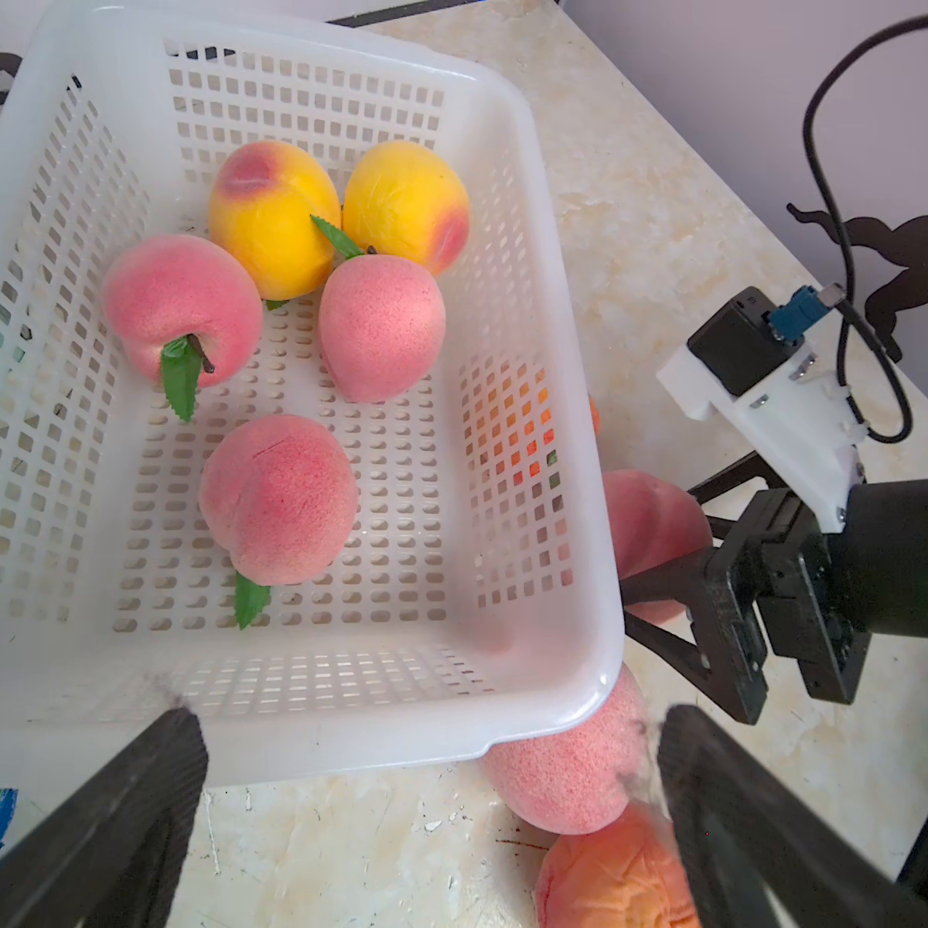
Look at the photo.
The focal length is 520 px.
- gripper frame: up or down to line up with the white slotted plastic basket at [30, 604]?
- For pointing at the white slotted plastic basket at [30, 604], the required vertical shift in the gripper's frame is down.
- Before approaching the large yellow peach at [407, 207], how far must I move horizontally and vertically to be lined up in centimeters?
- 1 cm left and 7 cm up should do it.
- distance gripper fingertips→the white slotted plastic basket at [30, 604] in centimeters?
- I'd put it at 20 cm.
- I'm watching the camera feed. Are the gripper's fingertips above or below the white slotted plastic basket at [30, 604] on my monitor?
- The gripper's fingertips appear below the white slotted plastic basket at [30, 604] in the image.
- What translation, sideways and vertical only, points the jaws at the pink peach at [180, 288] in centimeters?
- The offset is 11 cm left and 4 cm up.
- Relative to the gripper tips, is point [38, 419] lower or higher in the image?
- Point [38, 419] is higher in the image.
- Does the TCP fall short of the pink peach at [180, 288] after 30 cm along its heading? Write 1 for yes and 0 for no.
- 0
